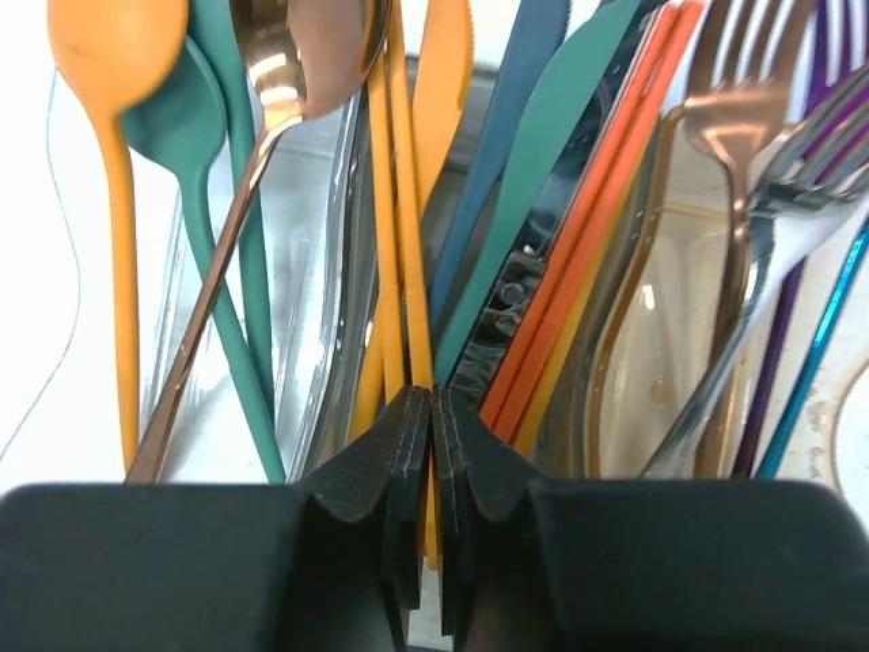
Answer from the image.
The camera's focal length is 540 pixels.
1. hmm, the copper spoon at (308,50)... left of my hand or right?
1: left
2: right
1
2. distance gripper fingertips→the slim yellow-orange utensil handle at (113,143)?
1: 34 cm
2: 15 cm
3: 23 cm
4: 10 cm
4
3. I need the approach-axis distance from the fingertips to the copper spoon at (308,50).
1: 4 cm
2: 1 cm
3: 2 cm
1
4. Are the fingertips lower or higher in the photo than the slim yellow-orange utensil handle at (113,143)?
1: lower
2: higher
1
